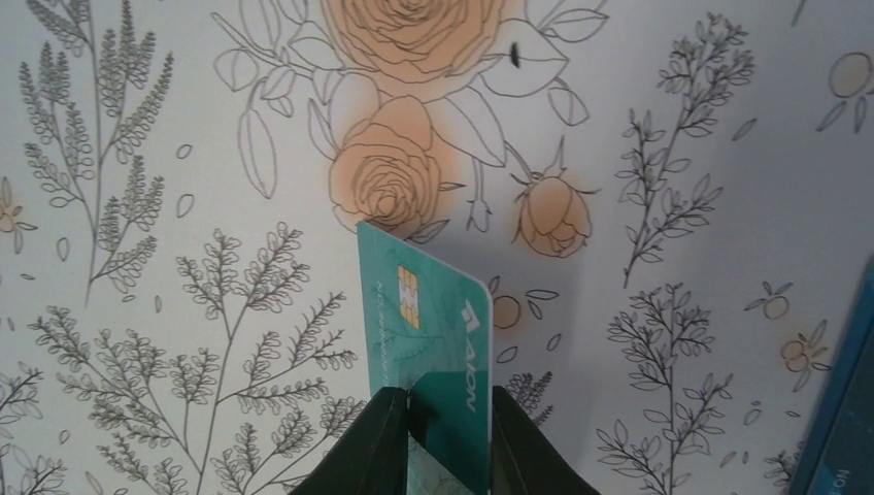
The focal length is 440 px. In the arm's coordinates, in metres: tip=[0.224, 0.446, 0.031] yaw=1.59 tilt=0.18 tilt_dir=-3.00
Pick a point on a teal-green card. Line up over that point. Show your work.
Teal-green card: pixel (426, 301)
Going straight down, the gripper lands at: (447, 408)
Gap right in the picture ≈ -0.004 m
Gap up in the picture ≈ 0.025 m
Picture right, in the arm's axes = (cos(yaw), sin(yaw)) = (cos(1.59), sin(1.59)) = (-0.019, 1.000)
Picture up, in the arm's axes = (-sin(yaw), cos(yaw)) = (-1.000, -0.019)
Move = gap right × picture right + gap up × picture up = -0.004 × (-0.019, 1.000) + 0.025 × (-1.000, -0.019) = (-0.025, -0.004) m
New position = tip + move = (0.224, 0.446) + (-0.025, -0.004) = (0.199, 0.442) m
Length of the move = √((-0.025)² + (-0.004)²) = 0.025 m
Lined up before moving (within 0.02 m)? 0.025 ≥ 0.02, so no
